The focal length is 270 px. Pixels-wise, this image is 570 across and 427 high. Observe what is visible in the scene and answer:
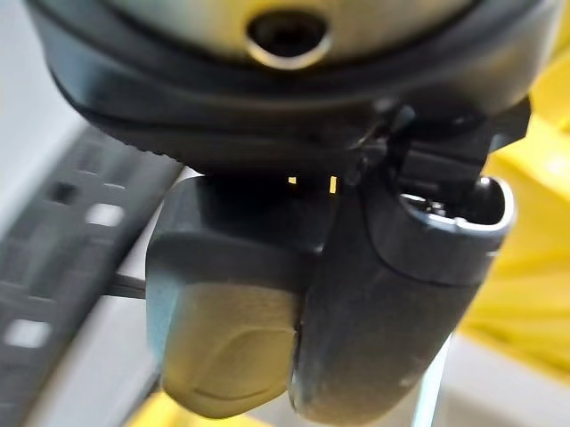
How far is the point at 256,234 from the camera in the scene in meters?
0.079

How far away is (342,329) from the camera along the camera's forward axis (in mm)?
69

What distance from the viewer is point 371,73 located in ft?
0.142

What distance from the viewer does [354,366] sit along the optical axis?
7.6 cm

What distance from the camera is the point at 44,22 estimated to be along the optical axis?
0.039m

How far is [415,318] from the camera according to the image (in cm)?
6.4

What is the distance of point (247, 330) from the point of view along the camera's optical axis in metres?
0.094

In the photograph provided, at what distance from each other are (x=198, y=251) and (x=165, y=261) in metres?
0.012

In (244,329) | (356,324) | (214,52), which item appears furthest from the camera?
(244,329)

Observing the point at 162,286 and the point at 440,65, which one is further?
the point at 162,286

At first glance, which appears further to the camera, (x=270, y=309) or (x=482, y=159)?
(x=270, y=309)

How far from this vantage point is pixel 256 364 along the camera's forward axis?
0.351 feet

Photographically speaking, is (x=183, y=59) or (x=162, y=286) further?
(x=162, y=286)

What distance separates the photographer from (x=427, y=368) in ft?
0.243

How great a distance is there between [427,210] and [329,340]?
1.69 inches

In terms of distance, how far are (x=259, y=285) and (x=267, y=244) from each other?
0.013 meters

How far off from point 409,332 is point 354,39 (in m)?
0.064

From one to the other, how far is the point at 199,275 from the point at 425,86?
0.073 meters

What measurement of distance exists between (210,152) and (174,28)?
0.026m

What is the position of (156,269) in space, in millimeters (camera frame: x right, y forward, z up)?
(-44, 84, -14)

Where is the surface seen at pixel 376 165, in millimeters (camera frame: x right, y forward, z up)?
(18, 59, 13)

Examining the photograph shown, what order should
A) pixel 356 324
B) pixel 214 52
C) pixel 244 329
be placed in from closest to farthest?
pixel 214 52 → pixel 356 324 → pixel 244 329

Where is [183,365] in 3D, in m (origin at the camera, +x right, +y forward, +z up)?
(-0.045, 0.107, -0.056)
